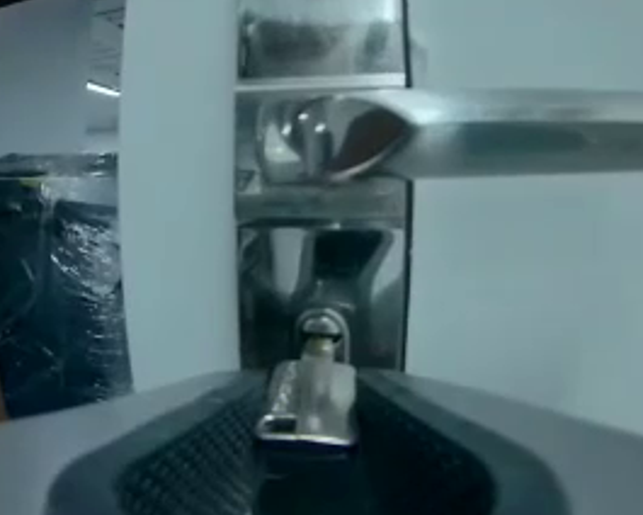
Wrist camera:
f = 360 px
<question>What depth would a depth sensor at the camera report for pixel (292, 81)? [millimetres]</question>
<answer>It's about 125 millimeters away.</answer>
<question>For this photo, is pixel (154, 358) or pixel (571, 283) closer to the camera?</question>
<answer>Pixel (571, 283), it seems.</answer>
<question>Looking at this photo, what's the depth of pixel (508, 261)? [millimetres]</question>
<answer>It's roughly 138 millimeters from the lens.</answer>
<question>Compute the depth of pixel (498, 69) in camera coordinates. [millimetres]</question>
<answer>121 millimeters, roughly.</answer>
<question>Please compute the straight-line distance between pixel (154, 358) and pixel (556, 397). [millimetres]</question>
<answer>I'd say 182 millimeters.</answer>
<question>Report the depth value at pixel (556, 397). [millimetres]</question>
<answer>It's roughly 149 millimeters from the lens.</answer>
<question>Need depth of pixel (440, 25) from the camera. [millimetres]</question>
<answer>120 millimeters or so.</answer>
